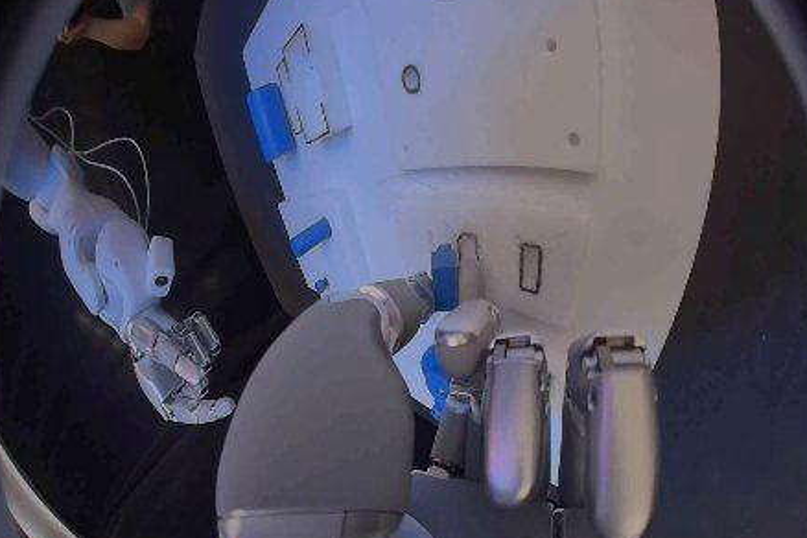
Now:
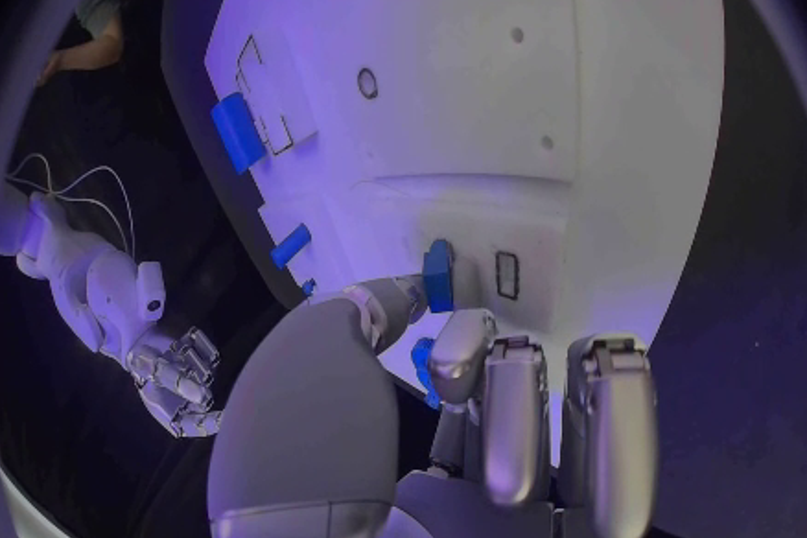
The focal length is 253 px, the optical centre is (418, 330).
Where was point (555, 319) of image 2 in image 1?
[571, 315]
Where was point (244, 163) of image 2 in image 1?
[272, 153]
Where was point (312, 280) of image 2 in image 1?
[325, 279]
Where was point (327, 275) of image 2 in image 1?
[341, 274]
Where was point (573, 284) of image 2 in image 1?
[592, 279]
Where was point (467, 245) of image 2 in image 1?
[491, 238]
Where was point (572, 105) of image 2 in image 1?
[594, 108]
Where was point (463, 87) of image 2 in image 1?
[501, 88]
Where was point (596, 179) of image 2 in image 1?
[614, 175]
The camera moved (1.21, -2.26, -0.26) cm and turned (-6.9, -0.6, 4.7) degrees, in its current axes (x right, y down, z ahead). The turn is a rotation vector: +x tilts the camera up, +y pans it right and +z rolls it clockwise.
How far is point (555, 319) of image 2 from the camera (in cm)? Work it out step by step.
Match in image 1: (571, 315)
Lens distortion: too large to triangulate
Depth ~ 11.9 cm
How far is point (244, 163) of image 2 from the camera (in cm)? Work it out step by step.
Match in image 1: (272, 153)
Lens distortion: too large to triangulate
Depth ~ 17.1 cm
